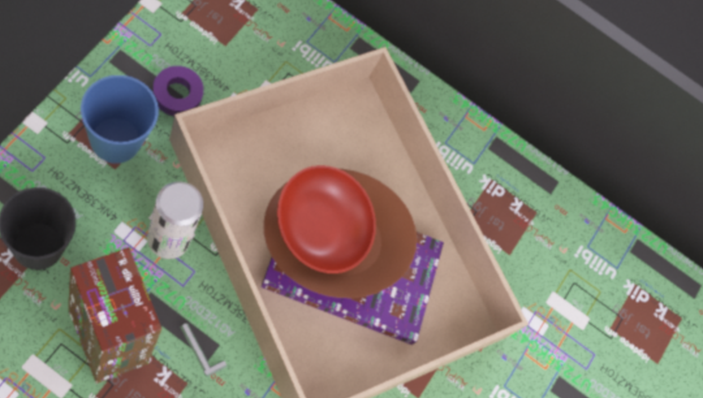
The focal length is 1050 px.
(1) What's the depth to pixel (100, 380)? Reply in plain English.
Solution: 1.19 metres from the camera.
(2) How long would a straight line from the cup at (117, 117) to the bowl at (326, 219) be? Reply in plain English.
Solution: About 0.30 metres apart.
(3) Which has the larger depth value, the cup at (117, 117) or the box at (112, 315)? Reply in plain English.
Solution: the cup
